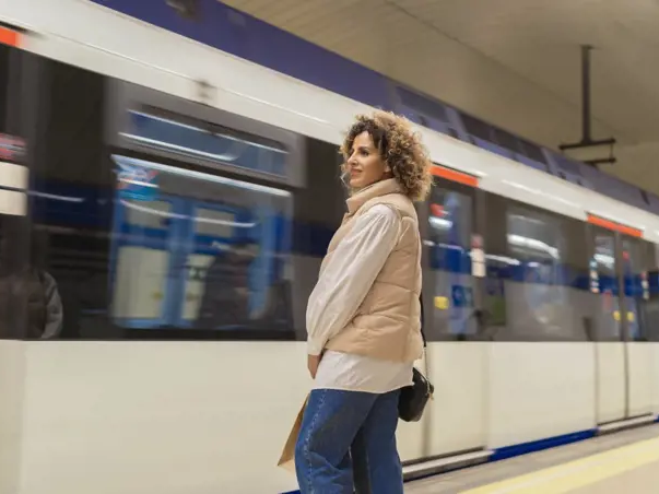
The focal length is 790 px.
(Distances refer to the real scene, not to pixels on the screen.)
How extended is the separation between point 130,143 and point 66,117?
0.29 m

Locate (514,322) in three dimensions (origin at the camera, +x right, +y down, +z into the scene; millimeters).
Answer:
(1322, 544, 5675)

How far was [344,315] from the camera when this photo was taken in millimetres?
2367

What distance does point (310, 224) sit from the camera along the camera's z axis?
12.8 feet

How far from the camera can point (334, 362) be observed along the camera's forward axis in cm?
239

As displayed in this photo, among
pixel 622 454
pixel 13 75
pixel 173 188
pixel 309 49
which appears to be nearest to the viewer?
pixel 13 75

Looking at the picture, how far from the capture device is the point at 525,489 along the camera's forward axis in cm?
415

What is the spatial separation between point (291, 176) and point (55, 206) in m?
1.29

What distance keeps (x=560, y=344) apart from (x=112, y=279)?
4207 millimetres

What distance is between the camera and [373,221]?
2.40m

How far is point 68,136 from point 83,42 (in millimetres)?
358

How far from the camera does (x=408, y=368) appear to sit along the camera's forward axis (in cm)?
253

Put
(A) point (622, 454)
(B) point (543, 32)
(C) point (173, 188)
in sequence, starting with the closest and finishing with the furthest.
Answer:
(C) point (173, 188) < (A) point (622, 454) < (B) point (543, 32)

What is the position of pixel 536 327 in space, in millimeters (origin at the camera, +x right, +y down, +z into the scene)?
(1558, 606, 5979)

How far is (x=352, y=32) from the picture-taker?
9.26 m

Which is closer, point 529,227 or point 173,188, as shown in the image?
point 173,188

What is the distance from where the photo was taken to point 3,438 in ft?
8.44

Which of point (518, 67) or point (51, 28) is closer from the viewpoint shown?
point (51, 28)

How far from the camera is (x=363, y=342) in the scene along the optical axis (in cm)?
237

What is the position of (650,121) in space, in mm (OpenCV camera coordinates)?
(5801, -2259, 14300)

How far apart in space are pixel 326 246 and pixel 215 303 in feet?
2.71

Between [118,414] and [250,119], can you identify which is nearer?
[118,414]

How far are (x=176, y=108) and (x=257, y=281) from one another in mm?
836
